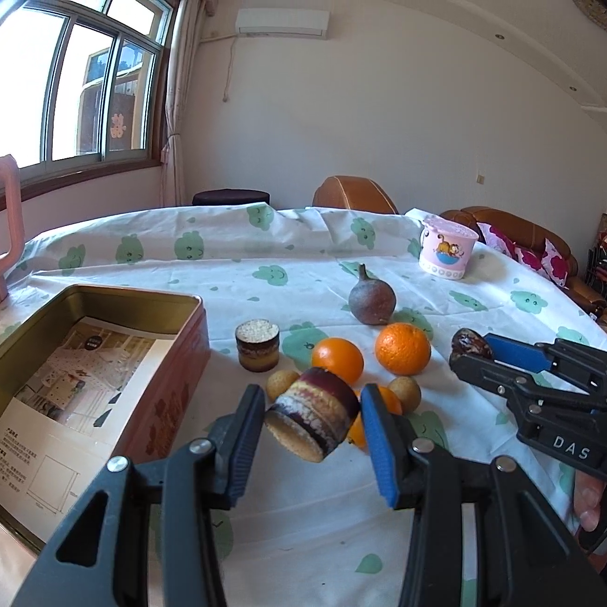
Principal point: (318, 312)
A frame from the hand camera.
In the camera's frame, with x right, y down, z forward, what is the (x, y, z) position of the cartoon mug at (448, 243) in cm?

21.9, -12.2, 40.9

